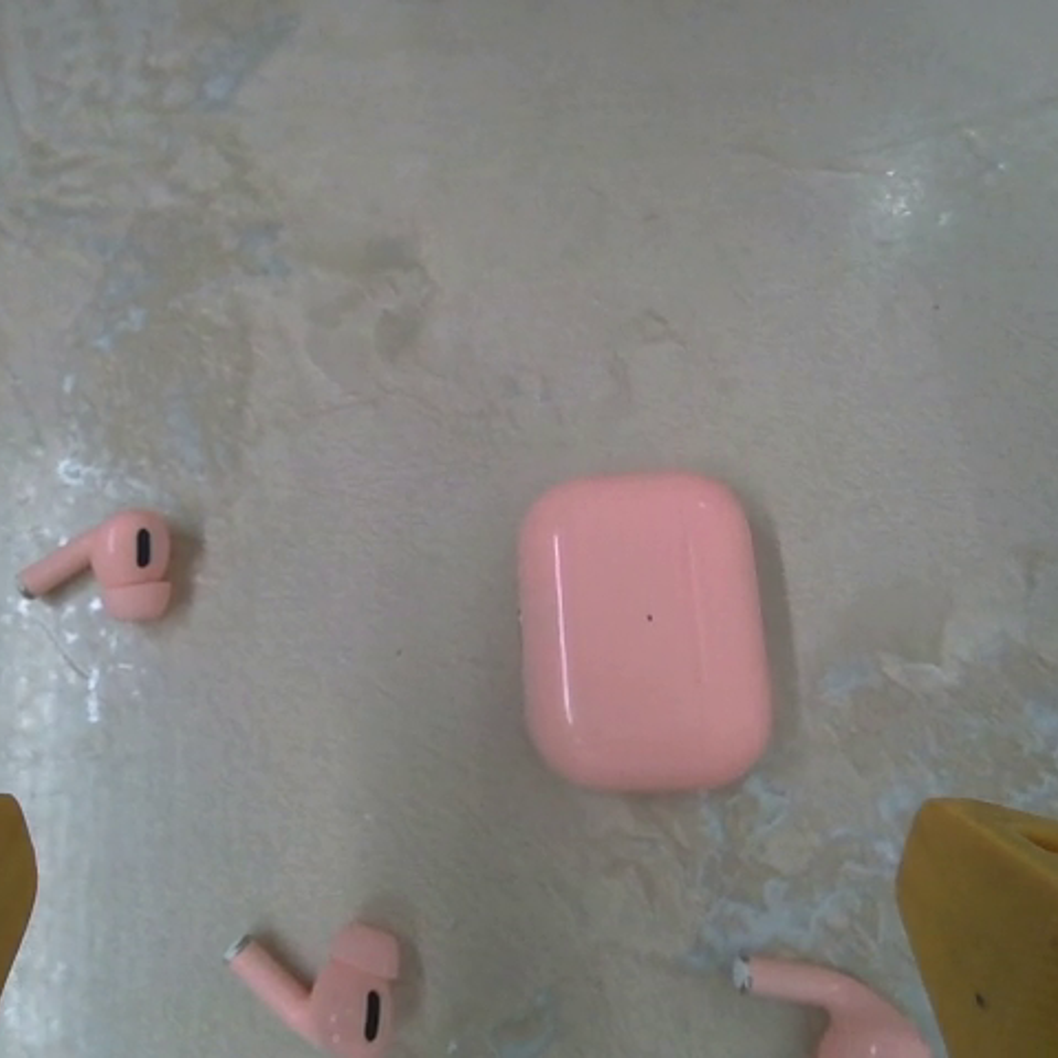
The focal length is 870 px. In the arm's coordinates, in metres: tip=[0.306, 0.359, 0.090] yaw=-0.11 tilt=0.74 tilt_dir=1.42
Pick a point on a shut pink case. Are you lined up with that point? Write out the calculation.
Shut pink case: at (644, 629)
Going straight down, the gripper lands at: (454, 804)
Error right in the image ≈ 0.034 m
Error up in the image ≈ 0.031 m
Image right, in the arm's axes = (cos(yaw), sin(yaw)) = (cos(-0.11), sin(-0.11)) = (0.994, -0.110)
Image up, in the arm's axes = (-sin(yaw), cos(yaw)) = (0.110, 0.994)
Move = error right · image right + error up · image up = 0.034 · (0.994, -0.110) + 0.031 · (0.110, 0.994) = (0.037, 0.027) m
Target = tip + move = (0.306, 0.359) + (0.037, 0.027) = (0.343, 0.386) m
Distance to move = √(0.037² + 0.027²) = 0.046 m
Lined up (within 0.02 m)? 0.046 ≥ 0.02, so no
